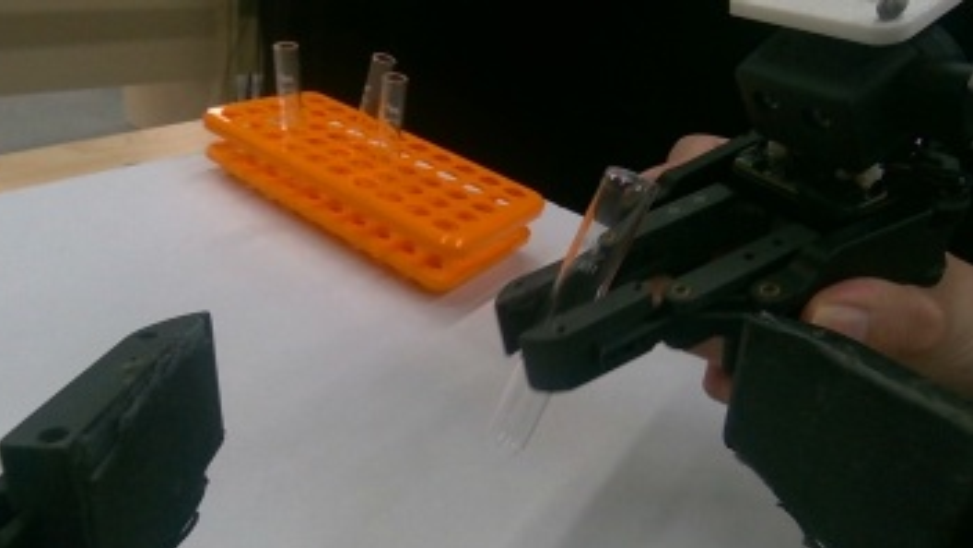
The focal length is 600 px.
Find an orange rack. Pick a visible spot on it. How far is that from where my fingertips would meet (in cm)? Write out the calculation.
Where the fingertips would meet: at (466, 366), depth ≈ 11.2 cm
Orange rack: at (427, 211), depth ≈ 38.4 cm
Ahead = object depth - fingertip depth = 38.4 - 11.2 = 27.2 cm
Right of the fingertips ≈ 0.1 cm
Down from the fingertips ≈ -8.3 cm
Distance = sqrt(ahead^2 + right^2 + down^2) = sqrt(27.2^2 + 0.1^2 + (-8.3)^2) = 28.4 cm
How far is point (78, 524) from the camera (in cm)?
6.7
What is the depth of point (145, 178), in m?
0.451
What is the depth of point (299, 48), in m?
1.432
